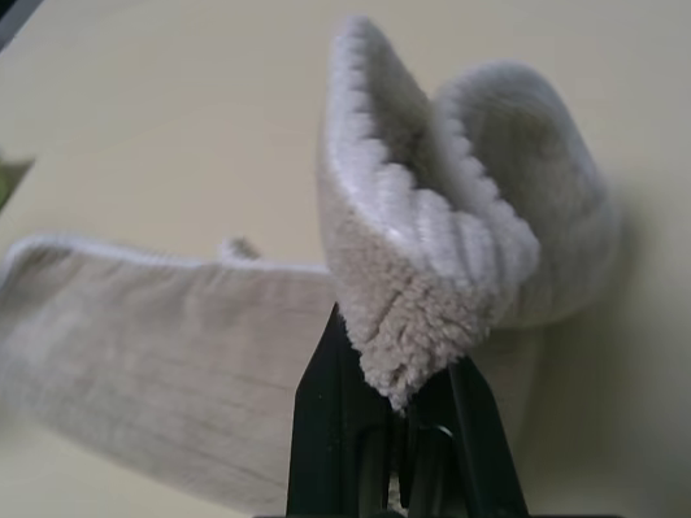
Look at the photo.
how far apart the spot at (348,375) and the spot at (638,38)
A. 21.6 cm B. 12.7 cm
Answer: A. 21.6 cm
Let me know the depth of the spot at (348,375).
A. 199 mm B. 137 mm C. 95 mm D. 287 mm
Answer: C. 95 mm
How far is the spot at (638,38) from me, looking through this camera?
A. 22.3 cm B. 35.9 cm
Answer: A. 22.3 cm
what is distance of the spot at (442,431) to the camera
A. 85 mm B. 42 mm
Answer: A. 85 mm
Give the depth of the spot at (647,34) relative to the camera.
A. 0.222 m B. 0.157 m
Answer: A. 0.222 m
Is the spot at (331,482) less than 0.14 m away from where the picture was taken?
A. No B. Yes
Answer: B. Yes
